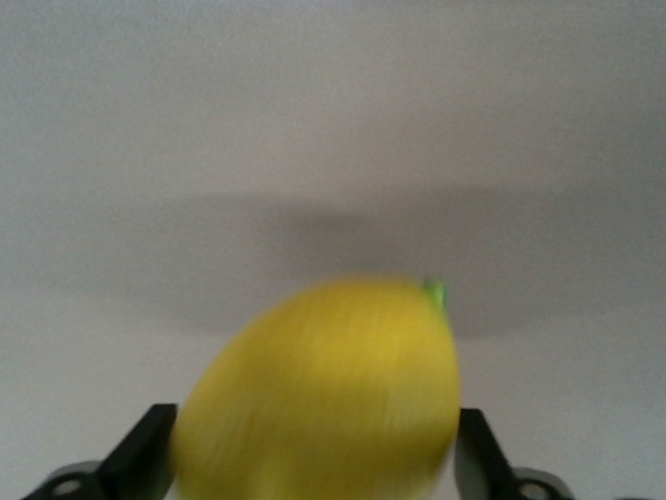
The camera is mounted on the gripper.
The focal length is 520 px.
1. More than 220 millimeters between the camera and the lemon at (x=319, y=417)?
no
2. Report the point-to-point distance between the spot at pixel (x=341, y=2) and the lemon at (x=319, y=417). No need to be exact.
Approximately 118 millimeters.
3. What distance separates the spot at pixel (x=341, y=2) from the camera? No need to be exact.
It's roughly 154 millimeters from the lens.
